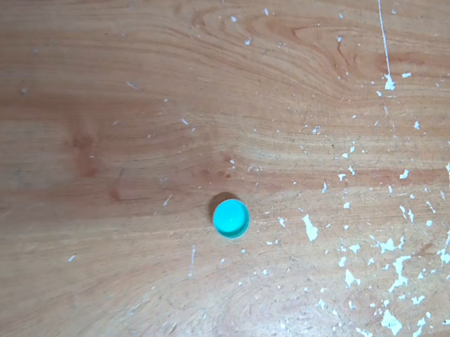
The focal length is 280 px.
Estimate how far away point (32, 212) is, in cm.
17.1
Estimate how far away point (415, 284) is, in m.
0.25
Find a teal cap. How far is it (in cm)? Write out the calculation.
Position in the image: (231, 215)
Edge pixels: (223, 201), (240, 236)
Size in pixels = √((240 − 223)² + (236 − 201)²) = 39 px
Actual size ≈ 2.6 cm
Depth = focal length × actual size / size in pixels = 280 × 2.6 / 39 = 18.7 cm
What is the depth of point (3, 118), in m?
0.17
